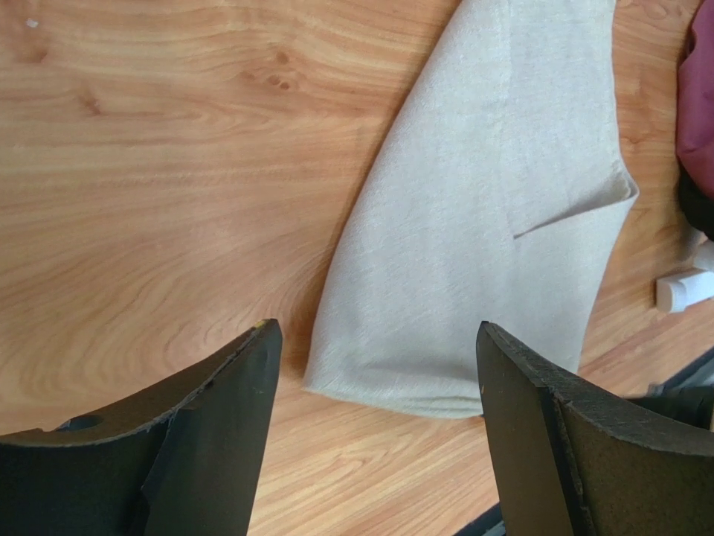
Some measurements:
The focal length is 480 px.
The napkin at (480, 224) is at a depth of 11.3 in.
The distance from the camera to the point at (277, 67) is 8.2 in.
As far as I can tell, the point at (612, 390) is 16.7 in from the camera.
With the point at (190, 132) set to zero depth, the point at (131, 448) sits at -5.0 in.
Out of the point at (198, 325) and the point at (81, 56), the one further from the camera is the point at (198, 325).
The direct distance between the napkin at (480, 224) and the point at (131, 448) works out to 9.9 in.
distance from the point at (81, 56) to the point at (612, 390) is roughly 17.8 in
